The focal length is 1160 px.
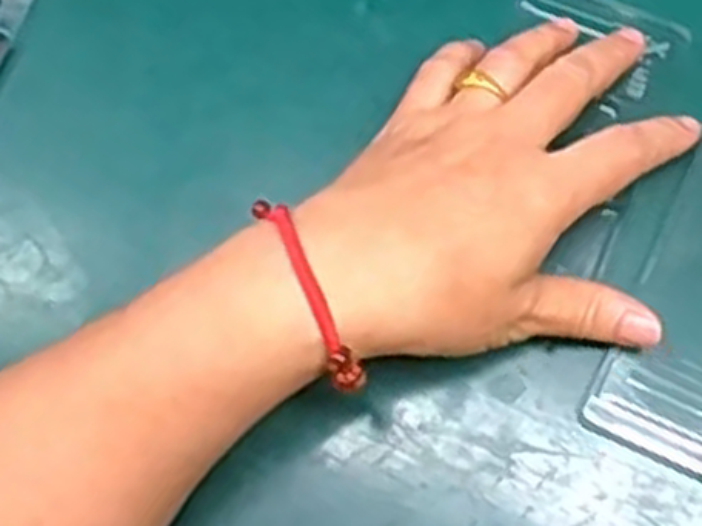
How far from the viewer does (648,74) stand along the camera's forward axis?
0.429 metres

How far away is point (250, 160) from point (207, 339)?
112mm

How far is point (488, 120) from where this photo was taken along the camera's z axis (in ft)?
1.273

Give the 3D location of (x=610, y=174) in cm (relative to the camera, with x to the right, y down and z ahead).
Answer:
(8.8, -3.0, 38.4)

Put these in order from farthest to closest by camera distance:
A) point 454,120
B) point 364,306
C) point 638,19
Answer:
point 638,19
point 454,120
point 364,306

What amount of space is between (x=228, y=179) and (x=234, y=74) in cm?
4.4

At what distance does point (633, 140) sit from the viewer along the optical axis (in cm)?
39.0

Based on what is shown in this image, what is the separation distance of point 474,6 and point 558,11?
0.033 meters

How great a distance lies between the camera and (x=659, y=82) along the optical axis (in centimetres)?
42.8

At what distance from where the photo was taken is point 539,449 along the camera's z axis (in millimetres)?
408

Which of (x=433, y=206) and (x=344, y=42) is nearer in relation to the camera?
(x=433, y=206)

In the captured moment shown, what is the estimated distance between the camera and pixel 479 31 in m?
0.447

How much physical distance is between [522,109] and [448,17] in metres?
0.078

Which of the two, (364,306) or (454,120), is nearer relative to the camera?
(364,306)

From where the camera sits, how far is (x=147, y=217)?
1.462 feet

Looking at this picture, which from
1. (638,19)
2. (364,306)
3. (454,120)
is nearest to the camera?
(364,306)

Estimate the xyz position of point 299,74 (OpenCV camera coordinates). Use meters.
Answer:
(-0.020, -0.074, 0.457)

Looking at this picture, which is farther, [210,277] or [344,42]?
[344,42]

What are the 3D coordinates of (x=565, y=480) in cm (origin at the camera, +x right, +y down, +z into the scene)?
(7.5, 7.7, 40.4)

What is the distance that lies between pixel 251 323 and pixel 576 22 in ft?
0.597

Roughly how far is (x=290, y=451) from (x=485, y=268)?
0.337ft

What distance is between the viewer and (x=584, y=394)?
410 mm

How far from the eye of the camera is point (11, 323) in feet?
1.450
